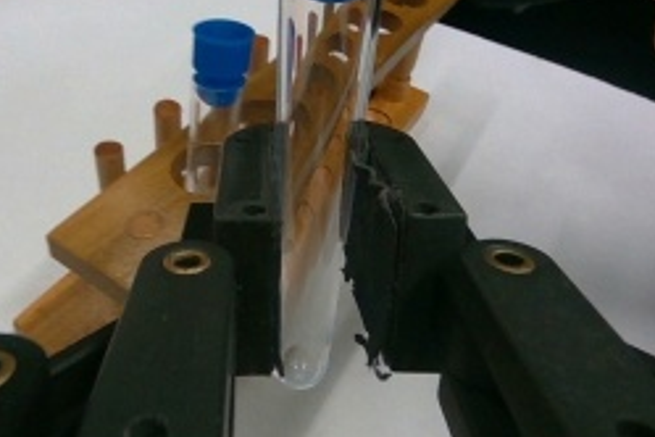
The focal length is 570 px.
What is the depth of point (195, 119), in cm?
16.1
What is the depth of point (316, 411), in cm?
20.4
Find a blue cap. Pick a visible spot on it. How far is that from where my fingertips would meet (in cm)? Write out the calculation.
Where the fingertips would meet: at (309, 191), depth: about 11.4 cm
Blue cap: at (224, 35), depth: about 14.8 cm
Forward = object depth - fingertip depth = 14.8 - 11.4 = 3.4 cm
Right of the fingertips: about -1.9 cm
Down from the fingertips: about -3.8 cm
Total distance = sqrt(forward^2 + right^2 + down^2) = sqrt(3.4^2 + (-1.9)^2 + (-3.8)^2) = 5.4 cm
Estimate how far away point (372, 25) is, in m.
0.068
